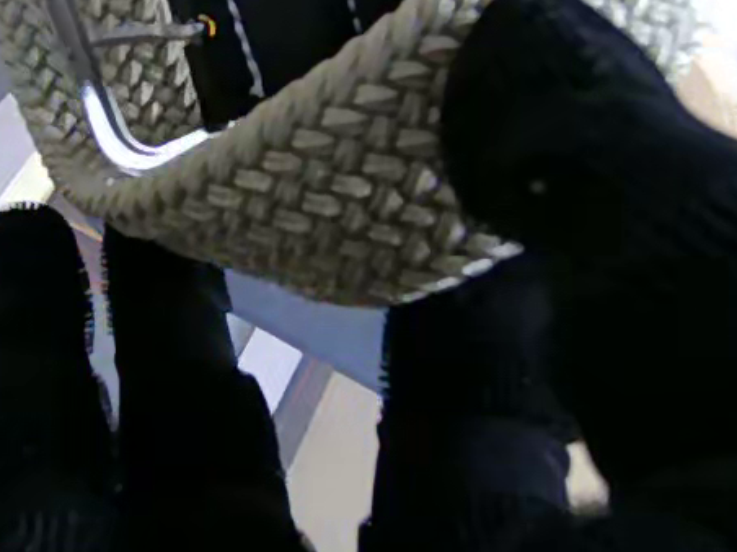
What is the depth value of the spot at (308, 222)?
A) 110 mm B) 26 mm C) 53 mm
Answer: A
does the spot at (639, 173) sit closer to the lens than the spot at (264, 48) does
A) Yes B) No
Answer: A
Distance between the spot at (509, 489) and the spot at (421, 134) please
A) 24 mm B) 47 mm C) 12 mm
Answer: B
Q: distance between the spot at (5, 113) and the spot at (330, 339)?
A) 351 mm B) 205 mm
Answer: B
